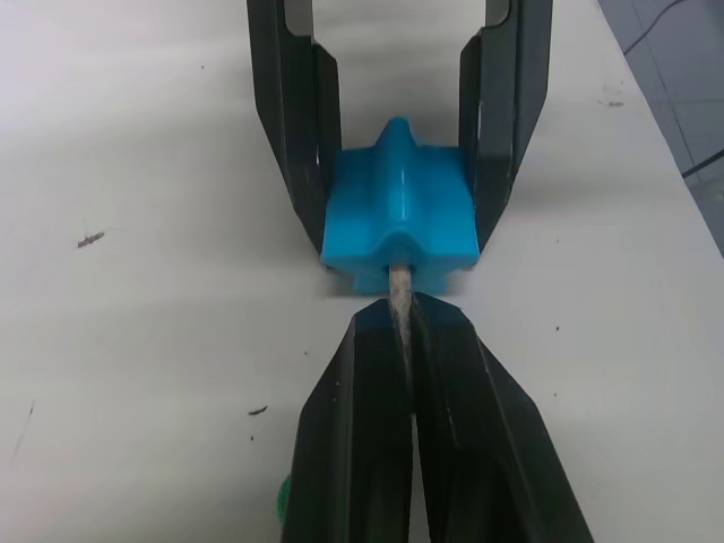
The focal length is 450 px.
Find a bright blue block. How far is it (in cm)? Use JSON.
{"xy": [401, 203], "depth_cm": 9.0}
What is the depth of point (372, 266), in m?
0.095
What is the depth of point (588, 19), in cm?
16.1
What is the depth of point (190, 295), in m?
0.117
